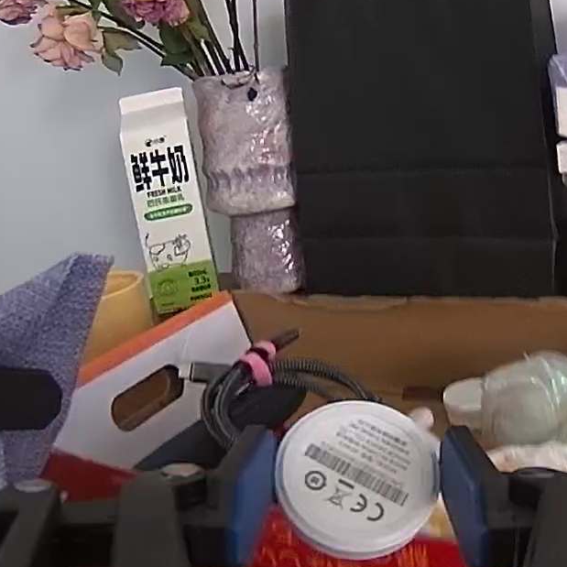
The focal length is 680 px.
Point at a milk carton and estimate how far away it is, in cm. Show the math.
Location: (155, 123)
Edges: (134, 207), (200, 195)
Size in pixels = √((200 − 134)² + (207 − 195)²) = 67 px
Actual size ≈ 7.2 cm
Depth = focal length × actual size ÷ size in pixels = 680 × 7.2 ÷ 67 = 73.1 cm
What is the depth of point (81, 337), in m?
0.204
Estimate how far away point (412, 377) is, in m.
0.457
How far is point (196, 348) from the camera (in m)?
0.459
